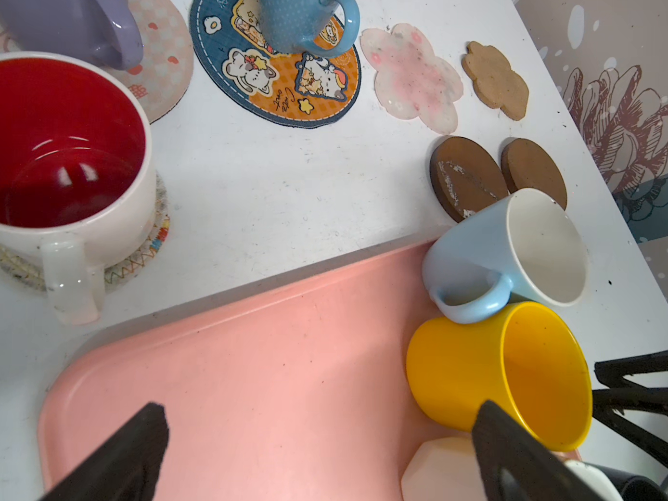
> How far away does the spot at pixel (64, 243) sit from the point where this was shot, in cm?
13.5cm
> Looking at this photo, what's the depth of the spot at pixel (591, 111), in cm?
58.9cm
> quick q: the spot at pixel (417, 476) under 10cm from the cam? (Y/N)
N
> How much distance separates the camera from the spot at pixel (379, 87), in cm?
36.7cm
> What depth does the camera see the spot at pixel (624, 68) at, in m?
0.537m
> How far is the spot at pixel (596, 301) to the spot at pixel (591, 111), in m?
0.352m
